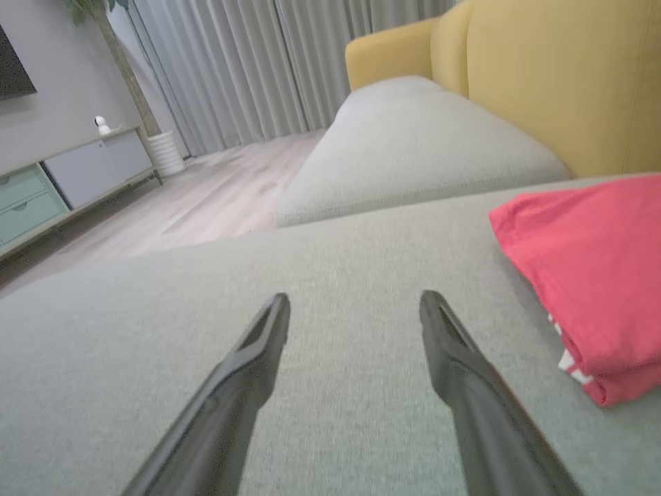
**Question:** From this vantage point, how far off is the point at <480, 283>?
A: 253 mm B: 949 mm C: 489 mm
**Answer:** A

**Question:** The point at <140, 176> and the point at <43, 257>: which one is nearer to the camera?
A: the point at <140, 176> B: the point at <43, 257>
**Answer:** B

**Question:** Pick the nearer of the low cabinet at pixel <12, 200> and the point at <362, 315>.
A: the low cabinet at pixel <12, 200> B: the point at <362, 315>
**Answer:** B

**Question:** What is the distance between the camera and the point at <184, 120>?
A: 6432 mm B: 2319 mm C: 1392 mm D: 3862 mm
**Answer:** D

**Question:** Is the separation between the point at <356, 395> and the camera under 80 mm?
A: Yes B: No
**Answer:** B

